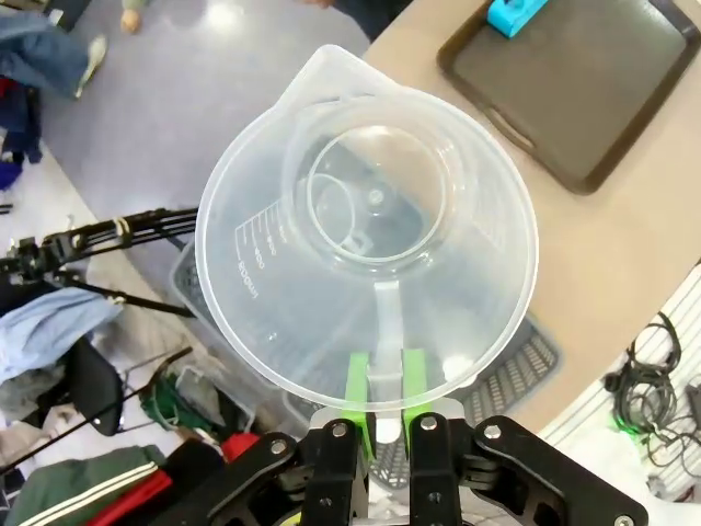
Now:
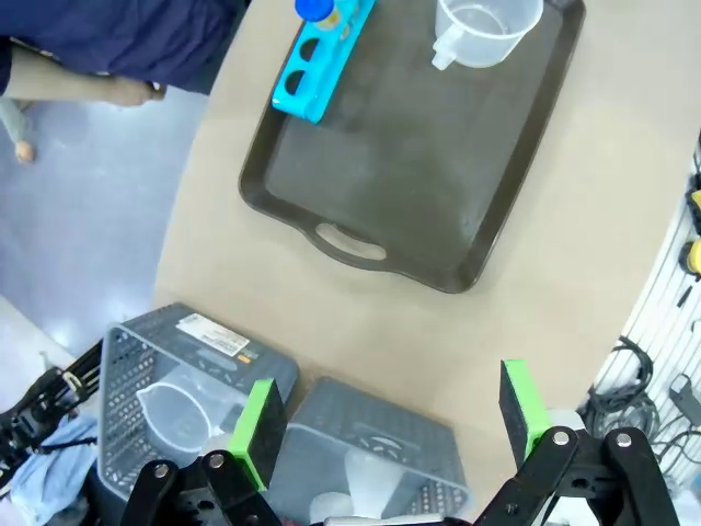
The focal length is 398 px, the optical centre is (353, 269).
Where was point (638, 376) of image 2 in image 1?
[667, 359]
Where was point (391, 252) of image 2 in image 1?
[538, 147]
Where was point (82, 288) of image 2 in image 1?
[140, 163]
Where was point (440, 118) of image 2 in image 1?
[595, 71]
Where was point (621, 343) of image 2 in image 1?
[662, 322]
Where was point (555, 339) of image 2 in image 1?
[633, 269]
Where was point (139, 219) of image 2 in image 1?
[226, 114]
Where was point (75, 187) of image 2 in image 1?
[169, 67]
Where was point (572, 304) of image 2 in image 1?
[651, 244]
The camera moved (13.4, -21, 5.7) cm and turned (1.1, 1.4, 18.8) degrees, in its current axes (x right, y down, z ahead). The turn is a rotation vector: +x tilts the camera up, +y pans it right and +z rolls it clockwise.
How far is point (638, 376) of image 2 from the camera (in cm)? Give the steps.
In image 1: (667, 359)
Lens distortion: too large to triangulate
Estimated depth ≈ 56.4 cm
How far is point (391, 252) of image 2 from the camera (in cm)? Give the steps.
In image 1: (538, 147)
Lens distortion: too large to triangulate
Estimated depth ≈ 44.3 cm
